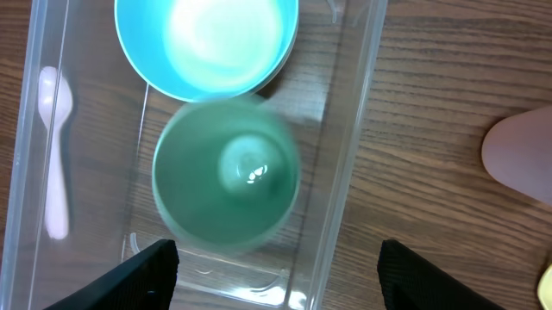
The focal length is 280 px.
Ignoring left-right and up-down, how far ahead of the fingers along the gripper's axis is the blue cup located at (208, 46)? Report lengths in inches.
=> 6.5 inches.
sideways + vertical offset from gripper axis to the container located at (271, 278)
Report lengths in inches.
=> Left: 0.1 inches, then down: 5.3 inches.
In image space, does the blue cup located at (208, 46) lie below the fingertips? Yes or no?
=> No.
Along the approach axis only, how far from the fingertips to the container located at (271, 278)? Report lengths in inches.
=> 4.3 inches.
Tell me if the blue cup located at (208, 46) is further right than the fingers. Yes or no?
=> No.
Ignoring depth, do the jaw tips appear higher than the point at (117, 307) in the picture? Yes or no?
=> Yes.
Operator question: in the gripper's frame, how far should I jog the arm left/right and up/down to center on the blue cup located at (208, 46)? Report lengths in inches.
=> Left: 2.1 inches, then up: 2.2 inches.
